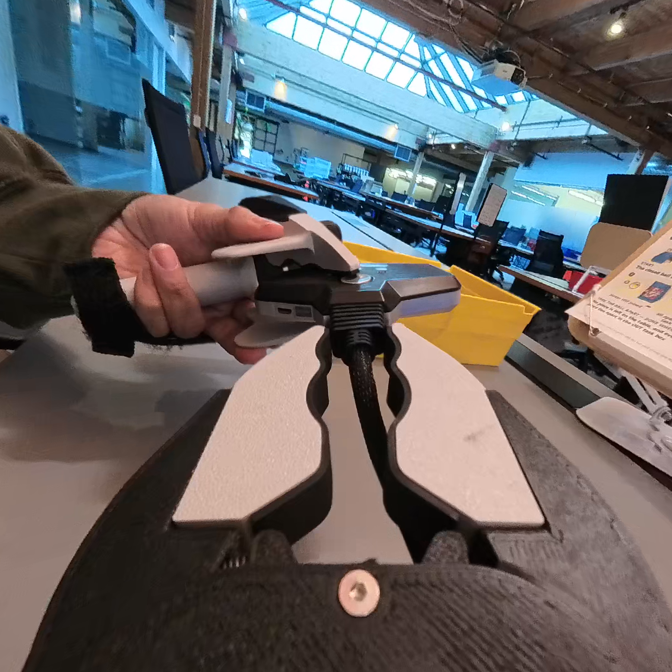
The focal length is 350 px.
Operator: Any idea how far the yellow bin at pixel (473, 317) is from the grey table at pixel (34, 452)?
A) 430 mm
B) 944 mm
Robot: A) 430 mm
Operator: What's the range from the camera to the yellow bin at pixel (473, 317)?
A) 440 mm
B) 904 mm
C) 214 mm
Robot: A) 440 mm
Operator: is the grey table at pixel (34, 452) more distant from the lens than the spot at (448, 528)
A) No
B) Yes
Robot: B) Yes
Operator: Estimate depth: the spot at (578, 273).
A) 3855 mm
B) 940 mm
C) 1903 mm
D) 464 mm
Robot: C) 1903 mm
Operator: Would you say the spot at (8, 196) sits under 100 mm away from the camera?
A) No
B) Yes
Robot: A) No
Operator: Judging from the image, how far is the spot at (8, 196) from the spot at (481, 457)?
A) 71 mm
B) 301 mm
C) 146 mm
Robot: B) 301 mm
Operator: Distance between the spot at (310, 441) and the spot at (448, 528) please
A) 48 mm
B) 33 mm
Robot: B) 33 mm
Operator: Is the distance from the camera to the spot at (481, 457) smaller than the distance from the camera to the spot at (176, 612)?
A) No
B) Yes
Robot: A) No
